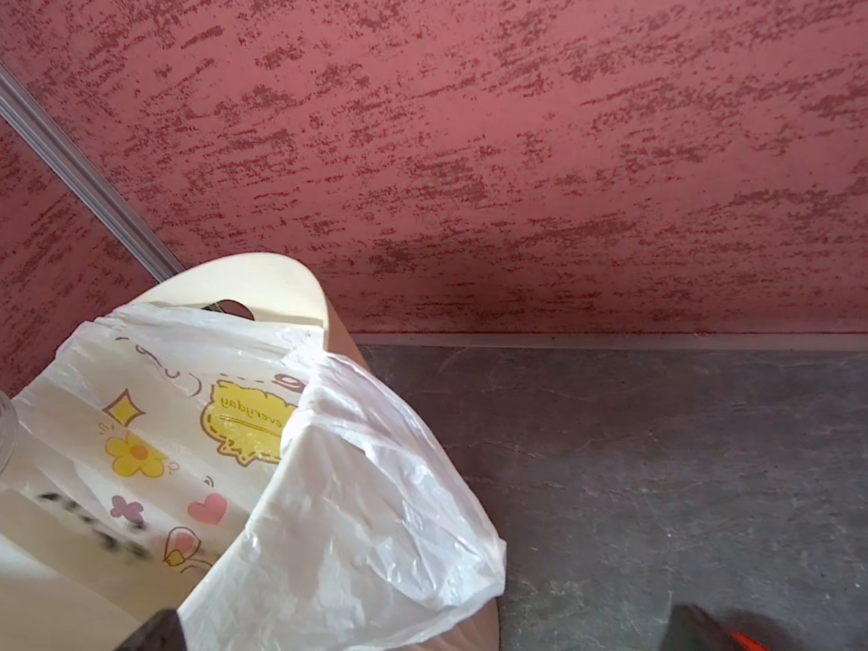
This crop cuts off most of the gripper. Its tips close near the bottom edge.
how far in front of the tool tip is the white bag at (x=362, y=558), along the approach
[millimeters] 74 mm in the pointing direction.
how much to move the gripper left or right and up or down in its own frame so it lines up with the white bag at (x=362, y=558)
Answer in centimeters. It's 2 cm left and 6 cm down.
